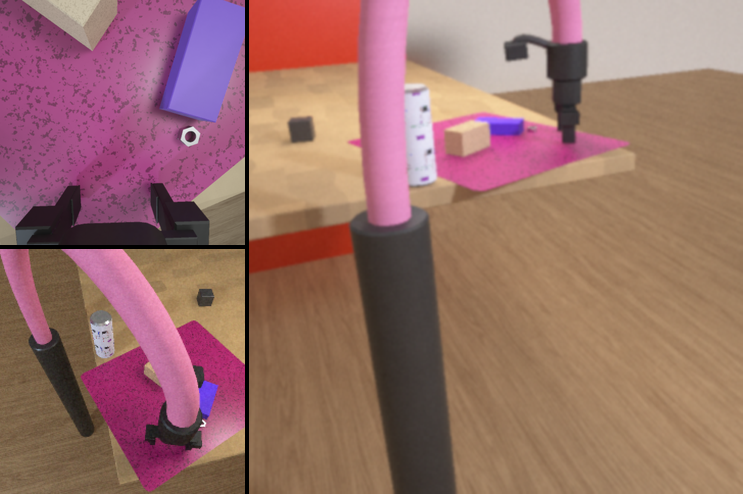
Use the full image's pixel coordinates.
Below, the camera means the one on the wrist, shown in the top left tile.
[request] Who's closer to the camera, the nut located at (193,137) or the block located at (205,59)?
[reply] the block
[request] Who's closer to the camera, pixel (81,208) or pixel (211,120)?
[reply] pixel (211,120)
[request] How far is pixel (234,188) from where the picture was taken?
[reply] 6.0 inches
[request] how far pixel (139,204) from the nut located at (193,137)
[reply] 3.3 inches
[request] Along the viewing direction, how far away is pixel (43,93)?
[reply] 5.2 inches
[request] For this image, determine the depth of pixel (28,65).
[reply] 5.1 inches
